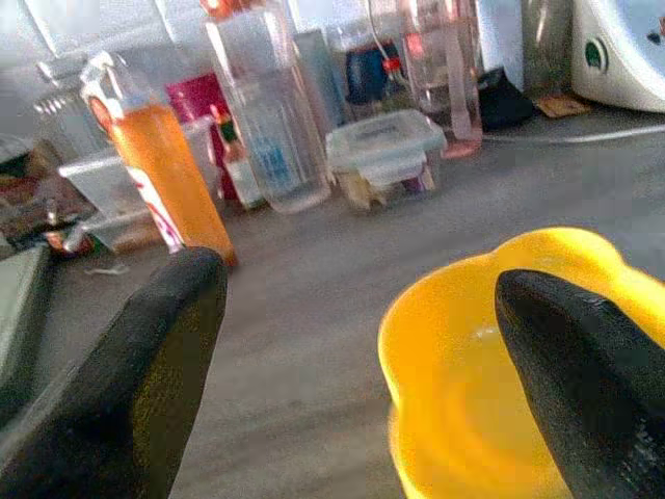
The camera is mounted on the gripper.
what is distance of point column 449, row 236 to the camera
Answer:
About 337 millimeters.
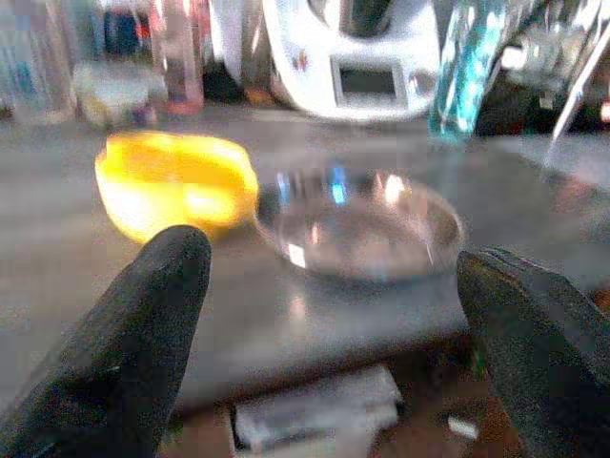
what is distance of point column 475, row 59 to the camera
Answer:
About 533 millimeters.
